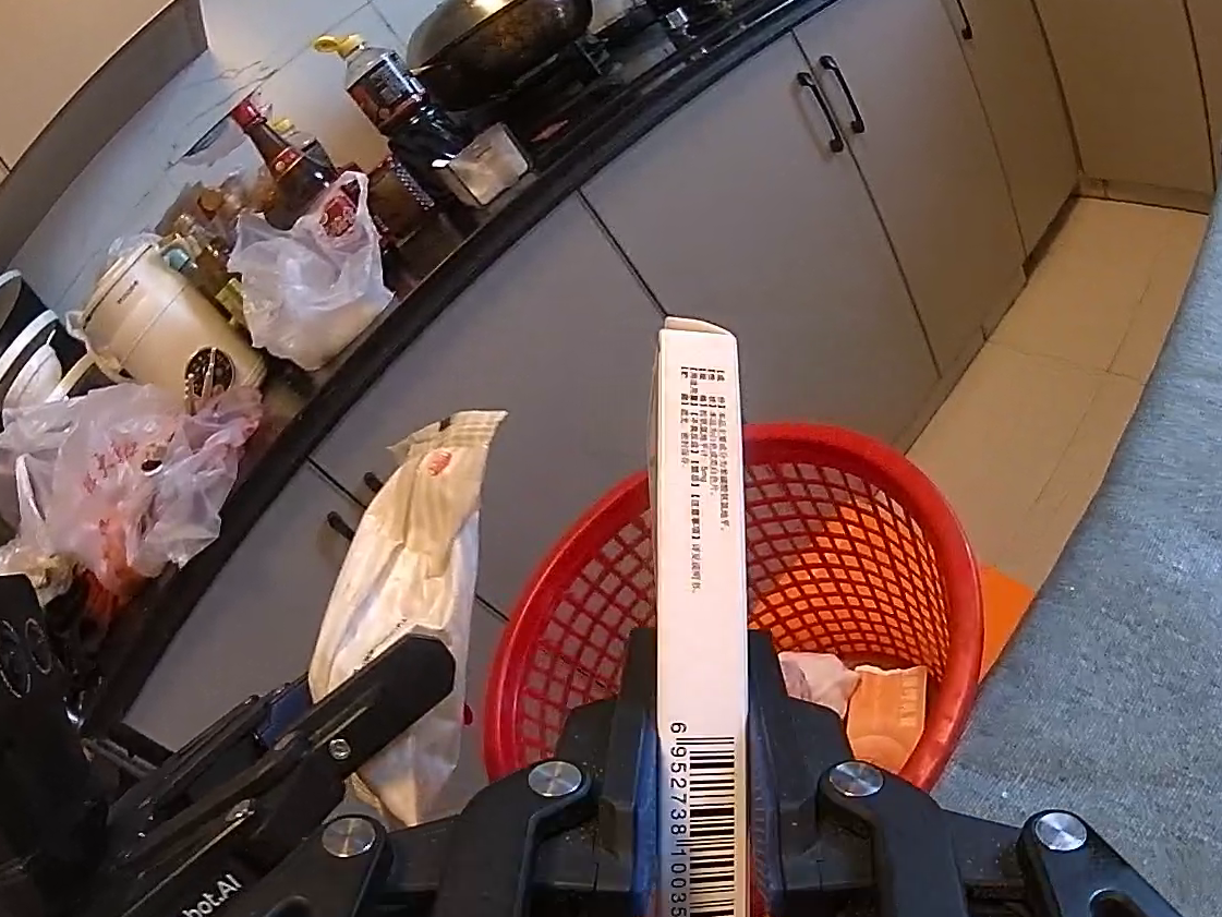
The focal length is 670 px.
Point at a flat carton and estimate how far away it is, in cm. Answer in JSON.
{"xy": [699, 551], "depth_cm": 10.2}
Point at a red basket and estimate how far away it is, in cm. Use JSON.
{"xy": [879, 551], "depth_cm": 29.6}
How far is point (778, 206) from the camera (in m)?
0.82
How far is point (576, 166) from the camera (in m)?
0.64
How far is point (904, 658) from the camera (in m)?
0.35
